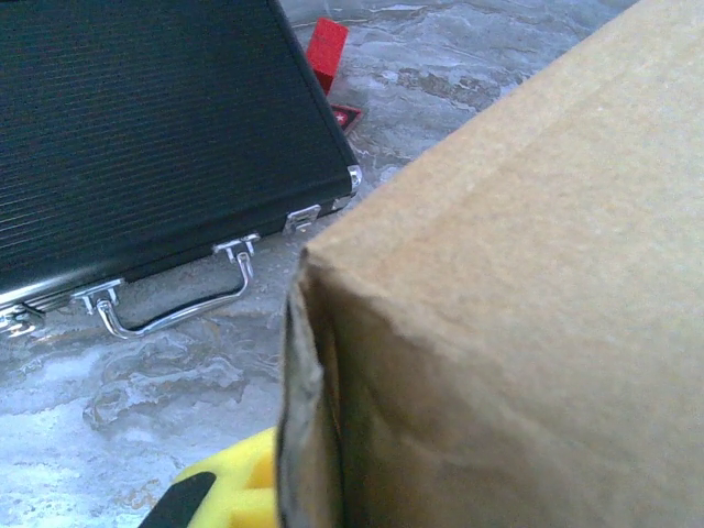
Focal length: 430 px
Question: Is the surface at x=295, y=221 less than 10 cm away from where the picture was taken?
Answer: No

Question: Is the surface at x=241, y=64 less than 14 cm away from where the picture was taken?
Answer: No

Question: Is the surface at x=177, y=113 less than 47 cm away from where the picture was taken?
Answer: Yes

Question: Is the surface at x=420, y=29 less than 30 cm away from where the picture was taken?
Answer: No

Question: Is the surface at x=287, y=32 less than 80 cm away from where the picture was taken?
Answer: Yes

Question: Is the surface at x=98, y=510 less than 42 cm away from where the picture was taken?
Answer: Yes

